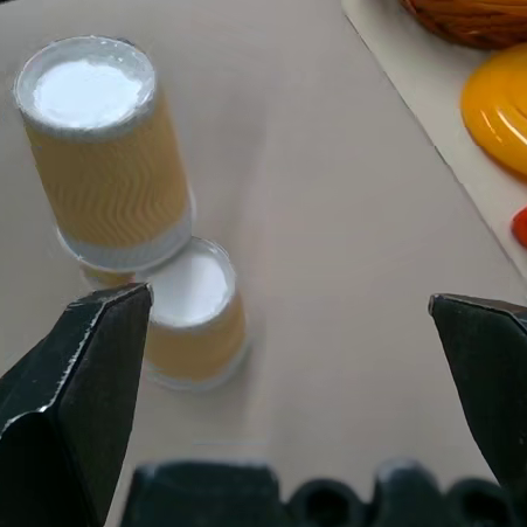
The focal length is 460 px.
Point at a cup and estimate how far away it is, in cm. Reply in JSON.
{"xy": [88, 95], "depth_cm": 17.6}
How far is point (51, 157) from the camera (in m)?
0.18
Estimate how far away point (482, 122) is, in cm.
40.3
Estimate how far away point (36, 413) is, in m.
0.06
